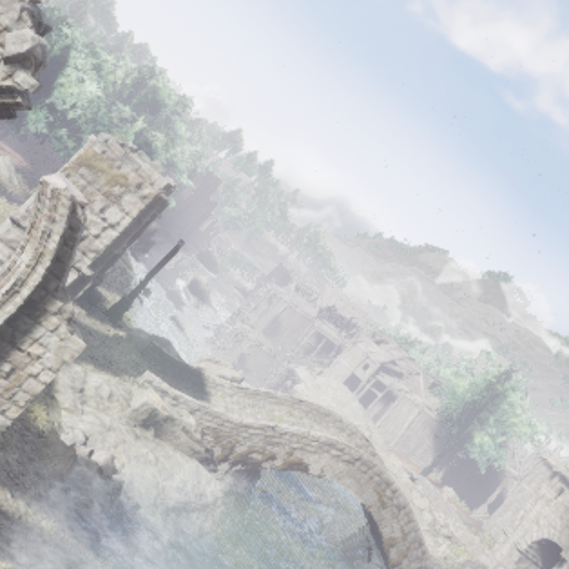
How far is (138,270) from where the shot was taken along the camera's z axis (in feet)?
173

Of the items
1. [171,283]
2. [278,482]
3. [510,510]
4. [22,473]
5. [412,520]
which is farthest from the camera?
[171,283]

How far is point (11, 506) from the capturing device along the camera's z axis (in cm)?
1417

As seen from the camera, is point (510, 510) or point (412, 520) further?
point (510, 510)

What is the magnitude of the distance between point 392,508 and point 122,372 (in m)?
13.2

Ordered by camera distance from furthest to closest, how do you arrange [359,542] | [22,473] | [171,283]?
[171,283], [359,542], [22,473]

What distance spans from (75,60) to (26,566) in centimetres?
2487

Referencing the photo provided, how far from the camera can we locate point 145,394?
73.6 feet

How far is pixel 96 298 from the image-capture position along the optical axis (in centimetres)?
2837

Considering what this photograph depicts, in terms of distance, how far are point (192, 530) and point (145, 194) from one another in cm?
1128

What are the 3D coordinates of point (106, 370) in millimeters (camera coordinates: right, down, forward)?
(-6220, 3042, 23483)

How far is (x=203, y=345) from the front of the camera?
172ft

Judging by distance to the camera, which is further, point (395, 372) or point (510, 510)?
point (395, 372)

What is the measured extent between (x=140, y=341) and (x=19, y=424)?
12.1 metres

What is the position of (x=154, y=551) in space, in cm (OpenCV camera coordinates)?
(-353, 780, 1900)

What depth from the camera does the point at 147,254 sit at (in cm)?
6566

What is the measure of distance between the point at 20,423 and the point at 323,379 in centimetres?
4572

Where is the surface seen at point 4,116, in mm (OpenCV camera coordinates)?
(-4316, -2732, 10181)

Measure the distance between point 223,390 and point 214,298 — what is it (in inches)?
2002

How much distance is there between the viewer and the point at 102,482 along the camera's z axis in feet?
58.7

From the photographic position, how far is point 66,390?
769 inches

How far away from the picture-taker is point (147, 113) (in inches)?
1850

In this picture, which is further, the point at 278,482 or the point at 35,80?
the point at 278,482
